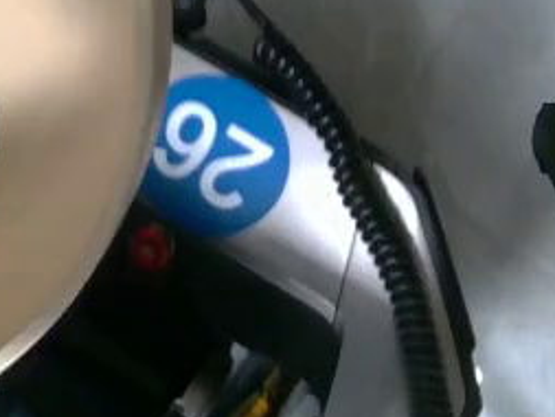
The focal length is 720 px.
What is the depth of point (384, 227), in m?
0.436
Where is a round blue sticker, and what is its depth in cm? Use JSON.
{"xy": [216, 172], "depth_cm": 48.4}
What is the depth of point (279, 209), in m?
0.475
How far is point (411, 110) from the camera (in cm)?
65.2
